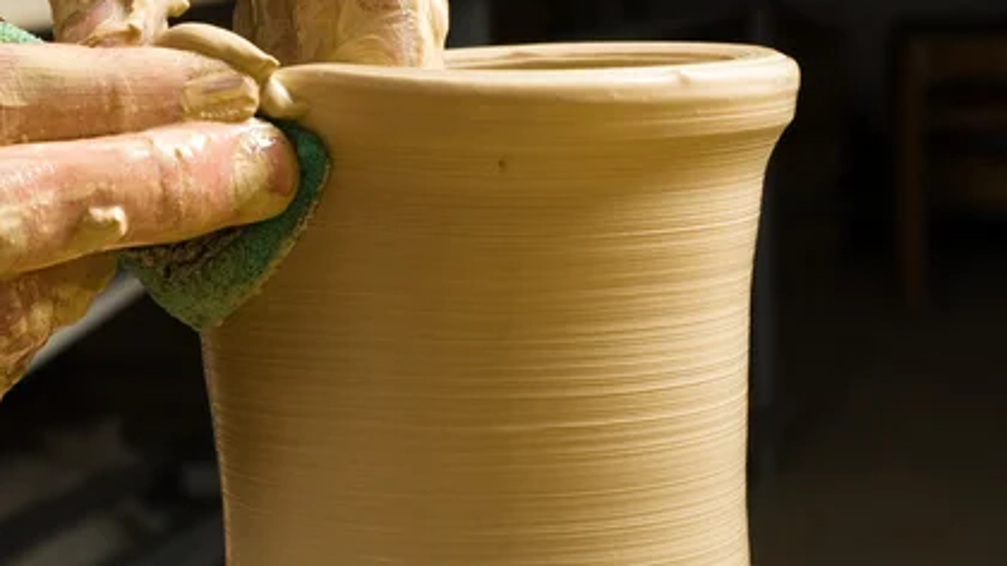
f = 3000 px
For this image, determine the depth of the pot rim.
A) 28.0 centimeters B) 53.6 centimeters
B
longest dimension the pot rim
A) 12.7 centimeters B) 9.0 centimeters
B
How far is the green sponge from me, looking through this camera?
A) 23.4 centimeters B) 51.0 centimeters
B
